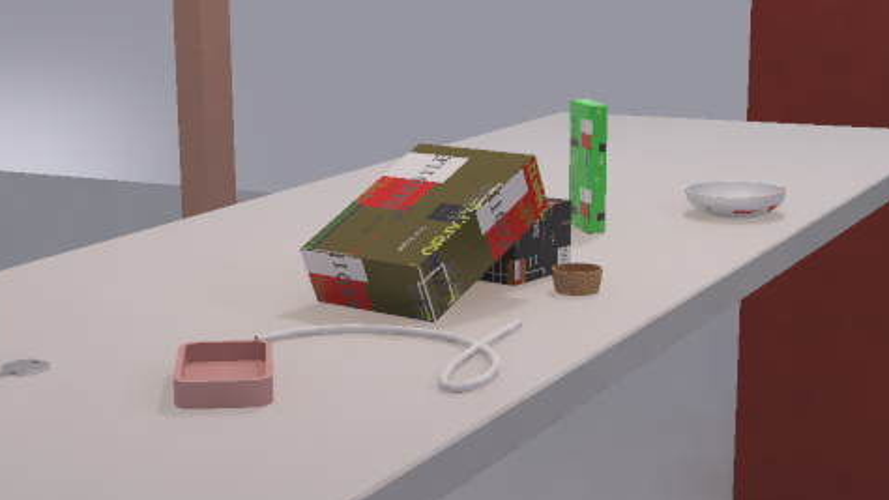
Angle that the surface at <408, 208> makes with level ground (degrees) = 23
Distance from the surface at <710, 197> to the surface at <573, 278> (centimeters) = 32.2
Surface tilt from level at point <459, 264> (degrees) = 90
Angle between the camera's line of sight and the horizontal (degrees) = 11
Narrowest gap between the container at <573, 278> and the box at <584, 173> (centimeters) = 19.9
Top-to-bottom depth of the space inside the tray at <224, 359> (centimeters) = 1.2
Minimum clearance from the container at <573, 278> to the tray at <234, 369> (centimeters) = 26.8
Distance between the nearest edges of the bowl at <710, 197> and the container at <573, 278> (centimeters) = 28.6
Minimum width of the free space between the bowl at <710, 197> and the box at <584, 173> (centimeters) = 9.6
